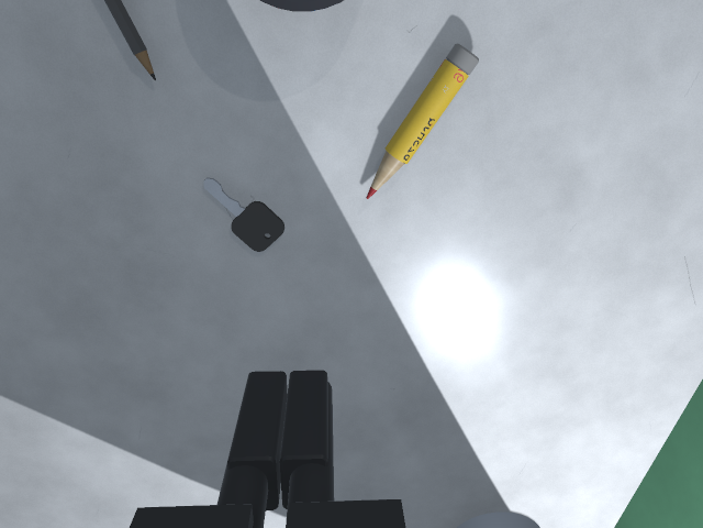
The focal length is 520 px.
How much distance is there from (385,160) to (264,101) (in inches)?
2.95

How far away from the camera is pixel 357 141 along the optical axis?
0.986 feet

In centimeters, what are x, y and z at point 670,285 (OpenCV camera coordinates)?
(21.7, 1.5, 35.2)

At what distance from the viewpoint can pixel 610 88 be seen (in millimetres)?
291

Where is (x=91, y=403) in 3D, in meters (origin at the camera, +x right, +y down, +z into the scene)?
(-0.192, 0.103, 0.382)

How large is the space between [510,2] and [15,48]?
0.261 m

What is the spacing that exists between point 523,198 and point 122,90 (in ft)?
0.791

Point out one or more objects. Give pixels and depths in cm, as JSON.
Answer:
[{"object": "marker", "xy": [425, 113], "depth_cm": 27.9}, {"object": "key", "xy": [248, 219], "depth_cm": 31.7}]

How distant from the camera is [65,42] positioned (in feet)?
0.892

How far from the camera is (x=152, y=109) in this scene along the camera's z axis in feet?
0.947

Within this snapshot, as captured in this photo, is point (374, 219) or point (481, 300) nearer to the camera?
point (374, 219)

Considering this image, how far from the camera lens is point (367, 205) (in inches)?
12.54

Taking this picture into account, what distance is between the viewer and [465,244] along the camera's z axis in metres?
0.333

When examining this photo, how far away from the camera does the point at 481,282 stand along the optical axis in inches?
13.62

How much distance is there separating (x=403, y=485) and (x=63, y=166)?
34.7 centimetres

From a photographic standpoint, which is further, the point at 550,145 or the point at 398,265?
the point at 398,265

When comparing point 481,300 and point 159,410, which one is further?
point 159,410

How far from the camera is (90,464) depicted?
16.17 inches
